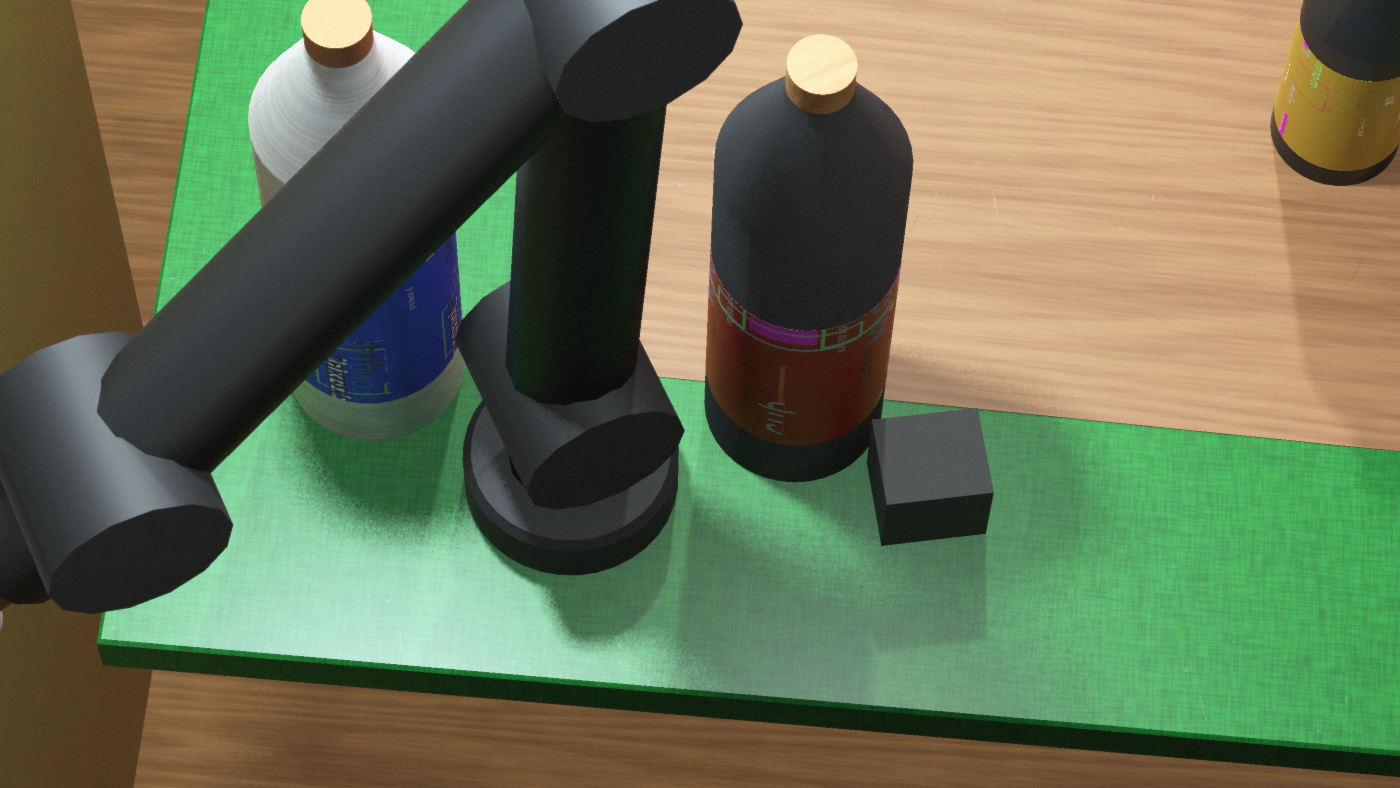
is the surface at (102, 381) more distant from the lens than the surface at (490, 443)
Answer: No.
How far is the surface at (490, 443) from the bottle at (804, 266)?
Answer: Approximately 0.23 m.
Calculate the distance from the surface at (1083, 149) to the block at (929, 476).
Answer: Approximately 0.23 m.
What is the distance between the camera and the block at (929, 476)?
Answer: Approximately 1.89 m.
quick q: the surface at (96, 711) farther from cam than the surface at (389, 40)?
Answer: Yes.
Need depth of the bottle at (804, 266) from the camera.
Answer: Approximately 1.74 m.
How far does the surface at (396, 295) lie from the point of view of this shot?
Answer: Approximately 1.82 m.
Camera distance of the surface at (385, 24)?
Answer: Approximately 2.05 m.
